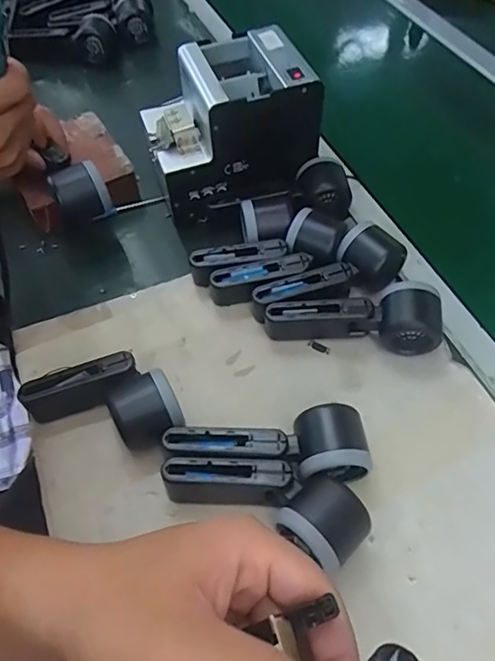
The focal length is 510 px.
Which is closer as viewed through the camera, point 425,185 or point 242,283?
point 242,283

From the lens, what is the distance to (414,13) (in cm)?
99.1

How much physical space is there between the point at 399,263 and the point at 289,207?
0.133 m

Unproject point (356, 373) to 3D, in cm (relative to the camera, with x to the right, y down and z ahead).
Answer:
(10.7, 4.2, 49.7)

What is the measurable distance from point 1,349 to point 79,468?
0.368m

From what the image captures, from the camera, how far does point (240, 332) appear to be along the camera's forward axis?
529mm

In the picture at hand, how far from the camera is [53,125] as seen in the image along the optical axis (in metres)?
0.606

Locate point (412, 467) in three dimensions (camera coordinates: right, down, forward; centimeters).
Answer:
(14.2, 11.8, 43.8)

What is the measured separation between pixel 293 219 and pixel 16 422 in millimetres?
437

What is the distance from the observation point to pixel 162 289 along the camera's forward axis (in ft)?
1.842

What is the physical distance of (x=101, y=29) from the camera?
31.59 inches

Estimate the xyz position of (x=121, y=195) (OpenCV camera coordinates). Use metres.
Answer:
(-0.155, -0.166, 0.628)

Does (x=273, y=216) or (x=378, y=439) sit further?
(x=273, y=216)

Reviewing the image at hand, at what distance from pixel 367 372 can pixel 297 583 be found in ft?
0.998

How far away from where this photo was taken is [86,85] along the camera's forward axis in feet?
2.779

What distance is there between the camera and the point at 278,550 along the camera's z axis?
0.220 metres

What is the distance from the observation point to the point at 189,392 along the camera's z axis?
19.08 inches

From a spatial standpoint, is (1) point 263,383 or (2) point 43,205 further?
(2) point 43,205

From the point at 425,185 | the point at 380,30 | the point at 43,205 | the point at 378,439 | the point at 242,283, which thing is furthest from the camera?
the point at 380,30

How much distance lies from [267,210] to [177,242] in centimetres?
13.3

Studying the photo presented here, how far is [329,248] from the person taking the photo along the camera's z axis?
1.734 feet

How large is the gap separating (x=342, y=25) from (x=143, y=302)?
1.283m

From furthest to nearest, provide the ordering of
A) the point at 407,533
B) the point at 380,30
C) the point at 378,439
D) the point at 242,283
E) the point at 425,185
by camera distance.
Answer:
the point at 380,30
the point at 425,185
the point at 242,283
the point at 378,439
the point at 407,533
